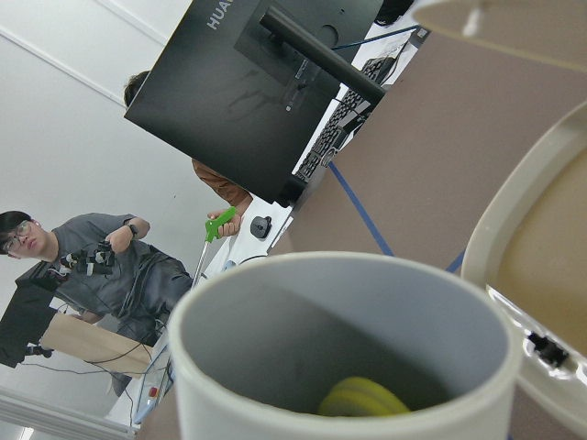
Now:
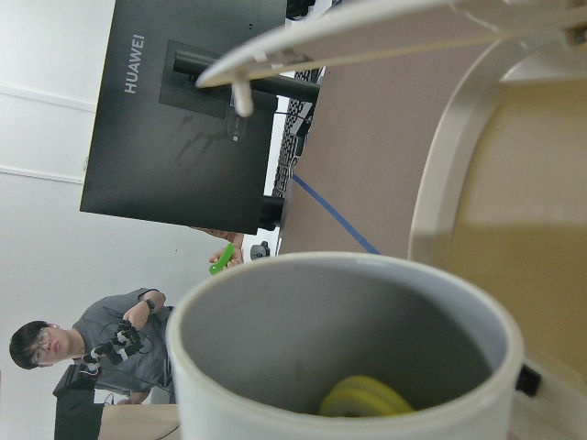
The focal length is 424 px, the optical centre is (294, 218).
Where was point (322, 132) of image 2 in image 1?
[374, 132]
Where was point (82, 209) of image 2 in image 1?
[126, 116]
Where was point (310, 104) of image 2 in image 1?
[368, 104]
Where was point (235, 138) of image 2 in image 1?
[288, 108]
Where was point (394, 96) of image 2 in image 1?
[461, 122]
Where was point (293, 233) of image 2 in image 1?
[309, 216]
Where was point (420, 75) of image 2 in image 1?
[494, 111]
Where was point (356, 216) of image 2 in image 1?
[381, 217]
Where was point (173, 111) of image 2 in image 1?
[243, 60]
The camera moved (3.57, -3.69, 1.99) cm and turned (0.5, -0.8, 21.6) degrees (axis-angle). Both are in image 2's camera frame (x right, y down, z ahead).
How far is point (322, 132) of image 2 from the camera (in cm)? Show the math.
In image 1: (374, 132)
Lens distortion: small
Without the rotation = (374, 132) rotated by (-0.5, 0.8, -21.6) degrees = (343, 111)
Parallax in x = 343 - 322 = 21 px
Pixels from centre = 343 - 294 = 49 px
Depth = (focal length * move right - pixels from centre * move ahead) / parallax = (424 * 3.57 - 49 * 1.99) / 21 = (1513.68 - 97.51) / 21 = 1416.17 / 21 = 67.4 cm
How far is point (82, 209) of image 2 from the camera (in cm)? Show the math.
In image 1: (126, 116)
Lens distortion: small
Without the rotation = (126, 116) rotated by (-0.5, 0.8, -21.6) degrees = (108, 188)
Parallax in x = 108 - 82 = 26 px
Pixels from centre = 108 - 294 = -186 px
Depth = (focal length * move right - pixels from centre * move ahead) / parallax = (424 * 3.57 - (-186) * 1.99) / 26 = (1513.68 - (-370.14)) / 26 = 1883.82 / 26 = 72.5 cm
